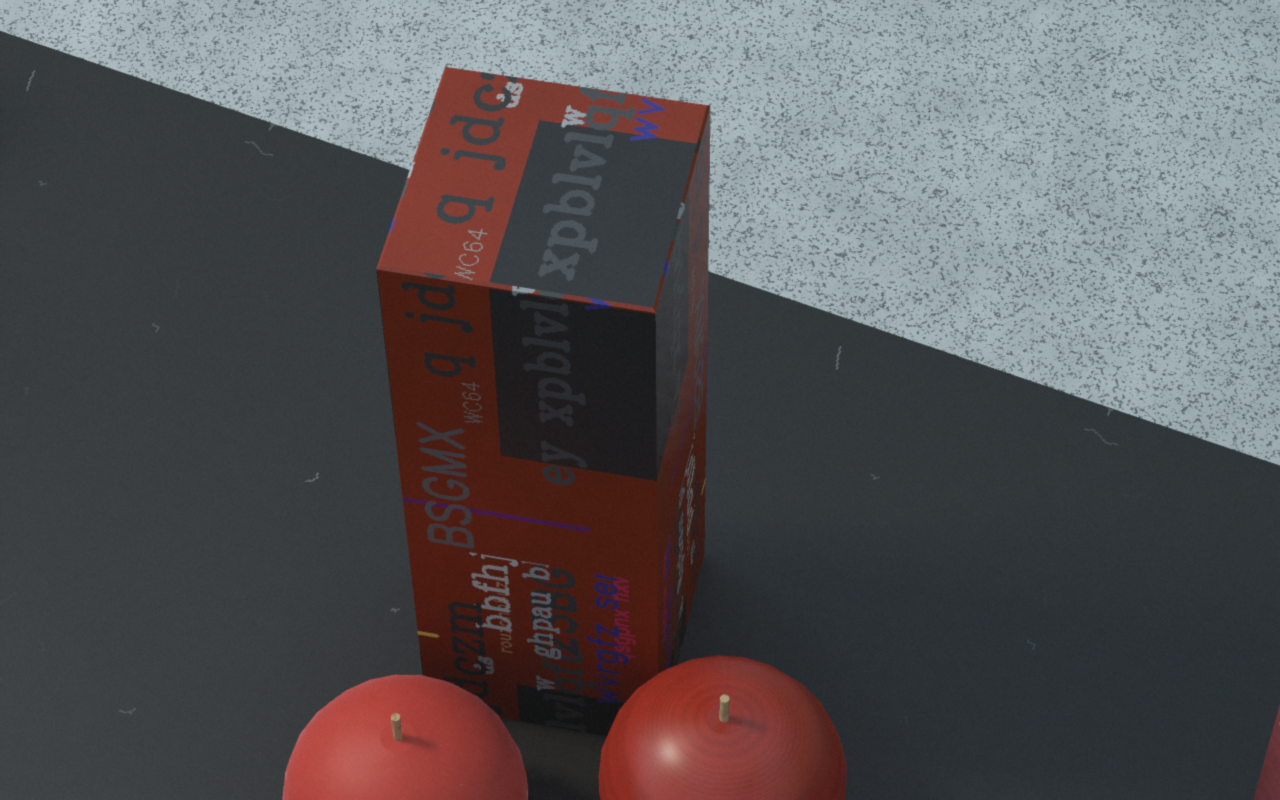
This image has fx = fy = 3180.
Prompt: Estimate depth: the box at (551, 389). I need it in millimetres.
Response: approximately 808 mm

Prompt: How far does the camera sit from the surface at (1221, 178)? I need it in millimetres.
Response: approximately 1924 mm

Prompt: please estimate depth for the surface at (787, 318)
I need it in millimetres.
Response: approximately 1032 mm

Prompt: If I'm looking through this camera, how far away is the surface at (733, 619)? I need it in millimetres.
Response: approximately 960 mm

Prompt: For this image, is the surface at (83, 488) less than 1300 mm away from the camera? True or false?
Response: true

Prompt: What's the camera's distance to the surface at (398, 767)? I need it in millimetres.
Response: approximately 857 mm

